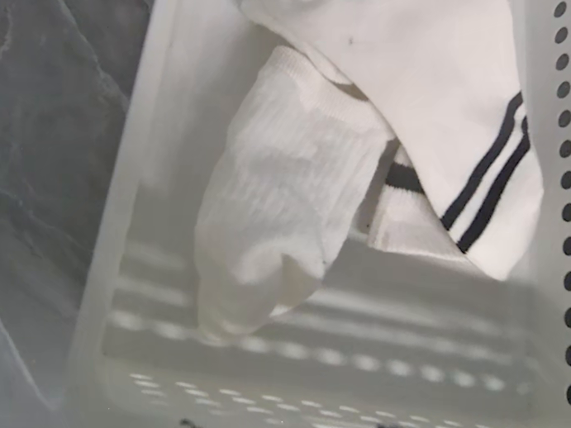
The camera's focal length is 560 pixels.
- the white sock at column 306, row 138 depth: 21 centimeters
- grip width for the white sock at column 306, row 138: 5 centimeters
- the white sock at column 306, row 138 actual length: 10 centimeters
